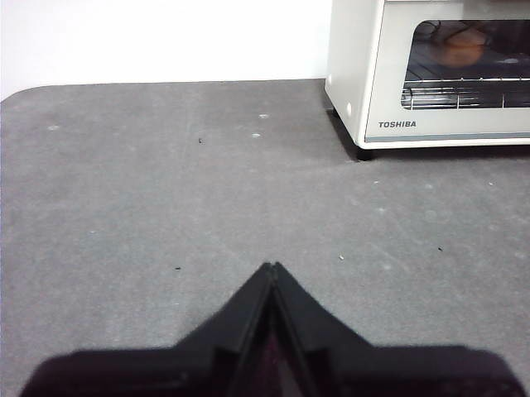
Relative to the gripper, the oven is on the right.
According to the wrist camera, the oven sits relative to the claw's center line at 4.1 centimeters up.
The depth of the oven is 39.5 centimeters.
